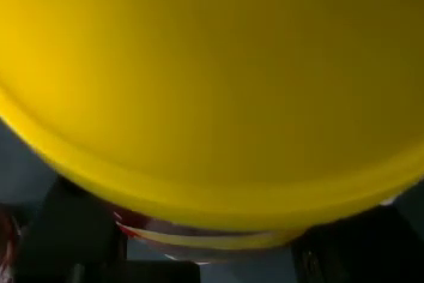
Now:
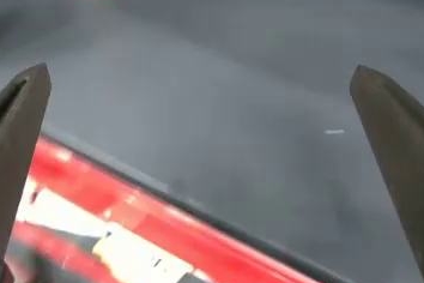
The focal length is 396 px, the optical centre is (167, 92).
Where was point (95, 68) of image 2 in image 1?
out of view
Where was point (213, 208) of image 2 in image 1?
out of view
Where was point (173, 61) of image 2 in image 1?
out of view
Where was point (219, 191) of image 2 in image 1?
out of view
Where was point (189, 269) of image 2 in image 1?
out of view
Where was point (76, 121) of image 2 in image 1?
out of view
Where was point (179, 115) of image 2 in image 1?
out of view
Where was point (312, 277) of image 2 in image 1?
out of view
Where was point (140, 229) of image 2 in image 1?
out of view
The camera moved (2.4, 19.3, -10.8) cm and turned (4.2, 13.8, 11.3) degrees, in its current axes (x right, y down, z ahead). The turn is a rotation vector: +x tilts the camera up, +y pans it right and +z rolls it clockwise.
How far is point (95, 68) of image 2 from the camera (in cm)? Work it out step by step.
Same point in image 1: out of view, so can't triangulate
Estimated depth ≈ 31.6 cm
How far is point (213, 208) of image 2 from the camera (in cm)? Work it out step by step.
Same point in image 1: out of view, so can't triangulate
Estimated depth ≈ 25.0 cm
